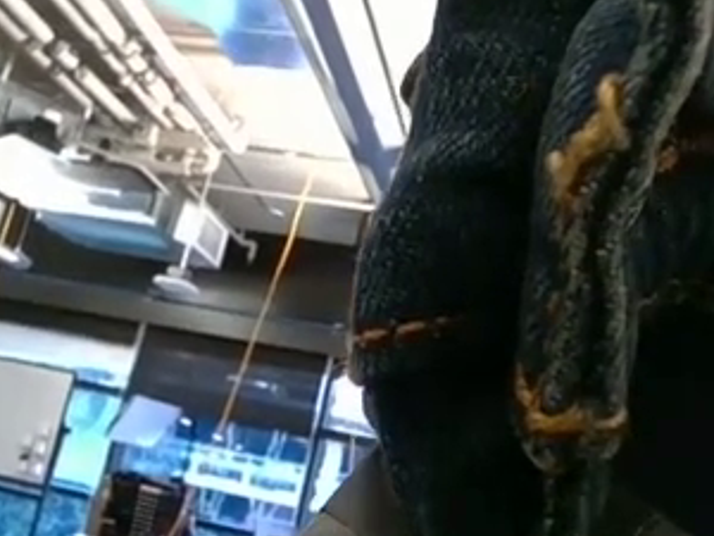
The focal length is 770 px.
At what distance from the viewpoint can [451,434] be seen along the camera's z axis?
0.254 feet

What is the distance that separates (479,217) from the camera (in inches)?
3.05

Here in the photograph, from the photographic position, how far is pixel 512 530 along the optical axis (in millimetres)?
73

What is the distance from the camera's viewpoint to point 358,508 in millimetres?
74

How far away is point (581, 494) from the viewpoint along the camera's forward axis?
70 mm

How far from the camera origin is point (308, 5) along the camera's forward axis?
62.34 inches

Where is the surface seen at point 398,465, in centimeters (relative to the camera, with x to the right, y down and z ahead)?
(0.4, 2.1, 7.9)

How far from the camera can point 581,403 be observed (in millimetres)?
69

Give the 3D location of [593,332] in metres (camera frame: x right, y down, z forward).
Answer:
(0.022, 0.006, 0.070)

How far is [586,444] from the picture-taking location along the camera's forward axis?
0.228 ft
